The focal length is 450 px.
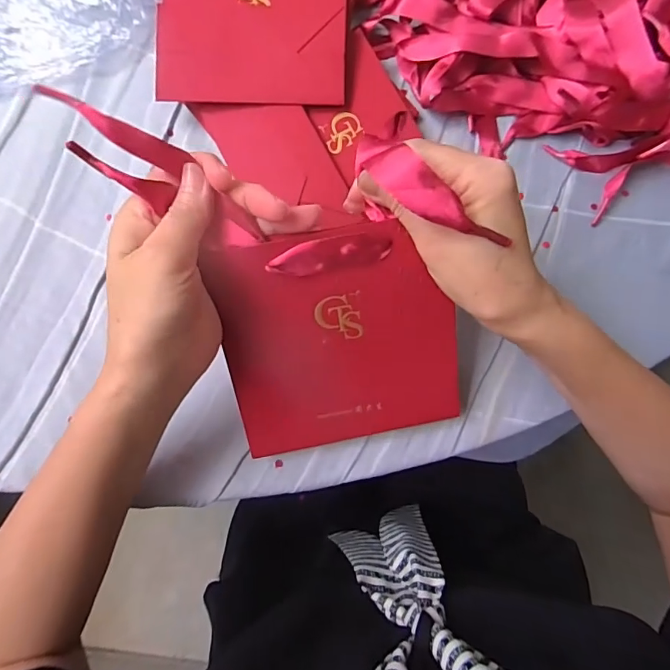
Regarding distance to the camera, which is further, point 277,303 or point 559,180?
point 559,180

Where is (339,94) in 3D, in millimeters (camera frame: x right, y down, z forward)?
(4, -178, 335)

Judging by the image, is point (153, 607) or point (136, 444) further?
point (153, 607)

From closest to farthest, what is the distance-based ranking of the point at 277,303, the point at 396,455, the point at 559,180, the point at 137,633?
1. the point at 277,303
2. the point at 396,455
3. the point at 559,180
4. the point at 137,633

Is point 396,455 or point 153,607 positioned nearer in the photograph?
point 396,455

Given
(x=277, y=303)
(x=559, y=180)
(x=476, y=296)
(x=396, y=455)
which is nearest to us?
(x=476, y=296)

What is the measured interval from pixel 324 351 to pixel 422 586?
0.172 meters

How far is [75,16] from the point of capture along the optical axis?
1.184ft

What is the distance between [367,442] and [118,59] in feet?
1.190

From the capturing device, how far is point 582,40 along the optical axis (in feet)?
1.058

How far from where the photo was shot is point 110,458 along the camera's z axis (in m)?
0.238

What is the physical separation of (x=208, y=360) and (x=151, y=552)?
1034 millimetres

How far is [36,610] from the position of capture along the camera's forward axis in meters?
0.249

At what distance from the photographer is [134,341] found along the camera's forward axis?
21.1cm

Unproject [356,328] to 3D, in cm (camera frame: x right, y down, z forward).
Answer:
(1.3, -0.4, 26.8)

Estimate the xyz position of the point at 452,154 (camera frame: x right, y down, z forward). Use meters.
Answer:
(0.056, -0.086, 0.217)

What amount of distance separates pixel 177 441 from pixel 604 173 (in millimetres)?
374

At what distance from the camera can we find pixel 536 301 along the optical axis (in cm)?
23.2

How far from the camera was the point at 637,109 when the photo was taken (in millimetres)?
334

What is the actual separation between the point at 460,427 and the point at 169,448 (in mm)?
200

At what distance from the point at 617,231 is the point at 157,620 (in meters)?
1.193

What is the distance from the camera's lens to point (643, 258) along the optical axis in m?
0.341

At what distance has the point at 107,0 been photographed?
0.352 meters
